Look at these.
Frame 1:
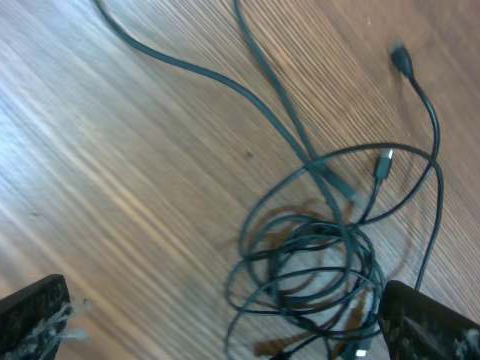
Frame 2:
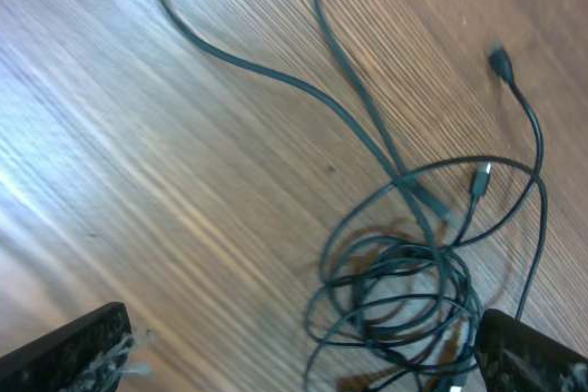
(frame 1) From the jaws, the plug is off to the right as seen in the photo.
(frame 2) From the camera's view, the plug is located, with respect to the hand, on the right.
